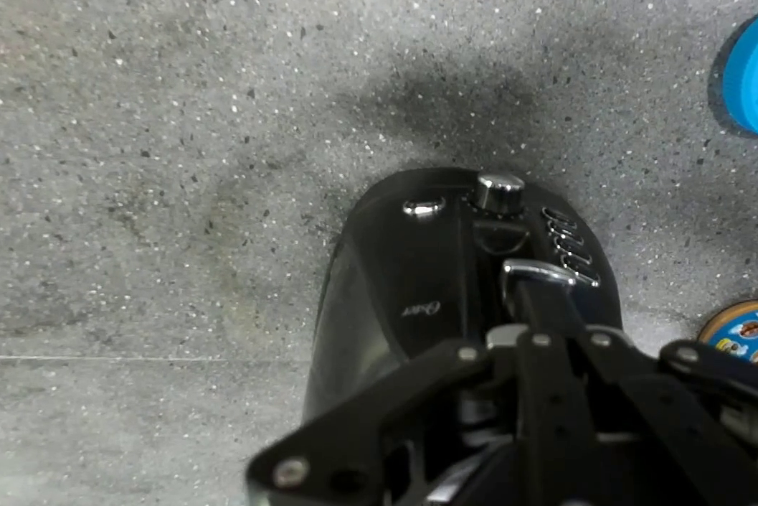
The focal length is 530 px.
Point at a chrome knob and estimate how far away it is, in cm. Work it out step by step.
Pixel: (498, 191)
Edge pixels: (473, 191), (522, 196)
Apparent size = √((522 - 473)² + (196 - 191)²) = 49 px
Actual size ≈ 2.2 cm
Depth = focal length · actual size / apparent size = 530 · 2.2 / 49 = 23.8 cm
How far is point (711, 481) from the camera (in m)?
0.076
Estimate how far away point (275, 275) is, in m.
0.333
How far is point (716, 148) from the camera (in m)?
0.315
